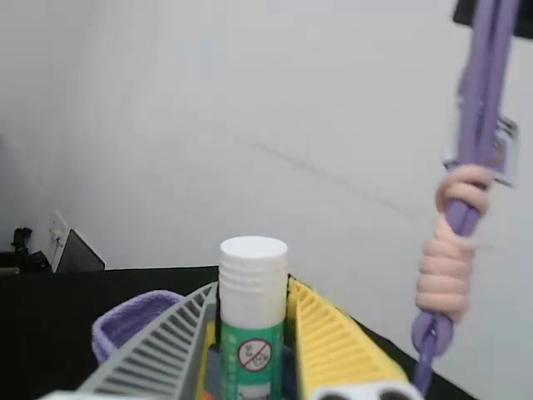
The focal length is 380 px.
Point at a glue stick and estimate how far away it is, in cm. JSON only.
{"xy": [252, 271], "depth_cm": 11.7}
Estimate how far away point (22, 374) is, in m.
0.336
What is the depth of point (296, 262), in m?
0.773
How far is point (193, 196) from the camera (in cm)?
101.3
